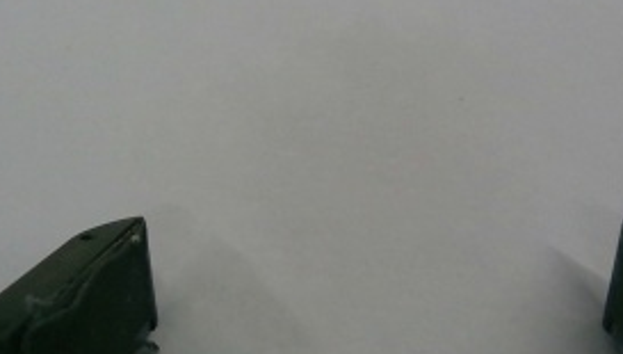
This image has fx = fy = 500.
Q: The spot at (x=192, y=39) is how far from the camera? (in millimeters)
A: I'd estimate 138 mm.
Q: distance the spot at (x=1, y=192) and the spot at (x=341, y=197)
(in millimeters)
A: approx 78 mm
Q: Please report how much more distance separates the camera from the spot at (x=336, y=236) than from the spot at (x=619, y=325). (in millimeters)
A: Something like 25 mm.
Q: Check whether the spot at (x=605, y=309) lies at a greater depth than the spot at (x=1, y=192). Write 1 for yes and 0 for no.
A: 0
